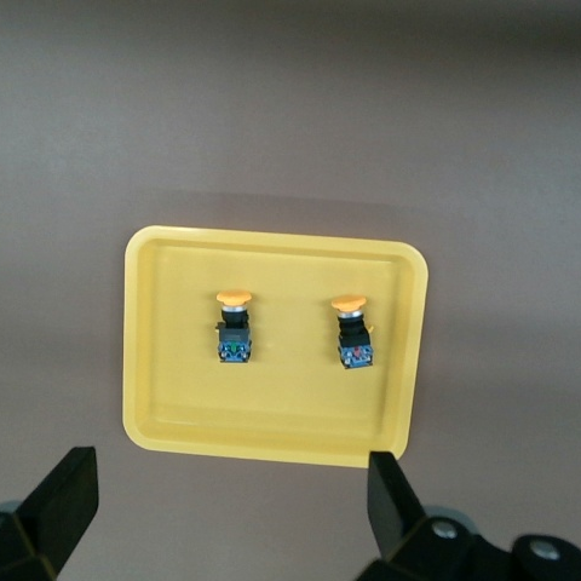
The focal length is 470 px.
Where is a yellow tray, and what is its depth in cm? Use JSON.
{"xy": [150, 398], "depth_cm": 57.4}
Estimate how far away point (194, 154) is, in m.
0.53
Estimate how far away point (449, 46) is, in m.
0.50
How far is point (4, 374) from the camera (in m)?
0.58
